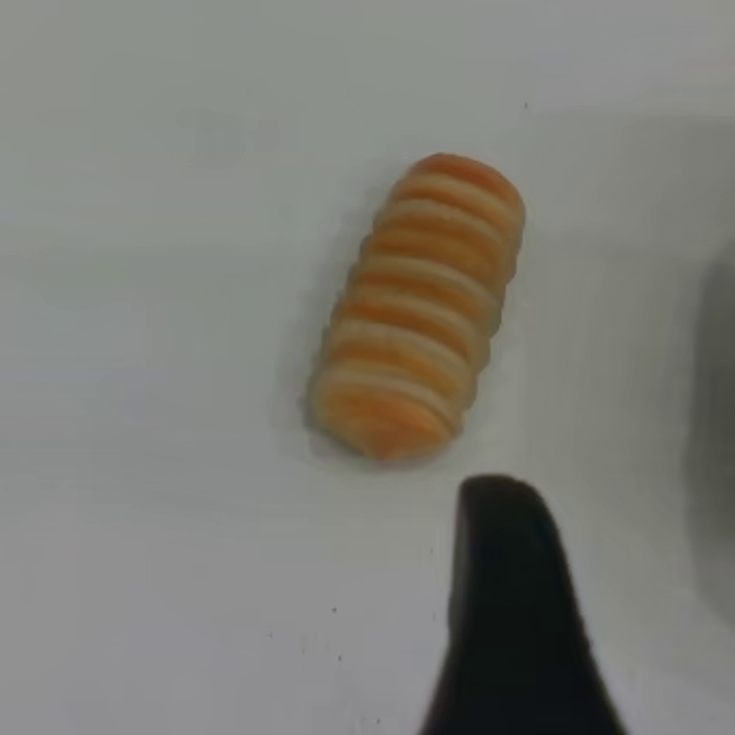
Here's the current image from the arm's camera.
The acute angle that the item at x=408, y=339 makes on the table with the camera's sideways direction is 71 deg.
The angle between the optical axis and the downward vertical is 32 deg.
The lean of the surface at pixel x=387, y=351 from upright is 74 deg.
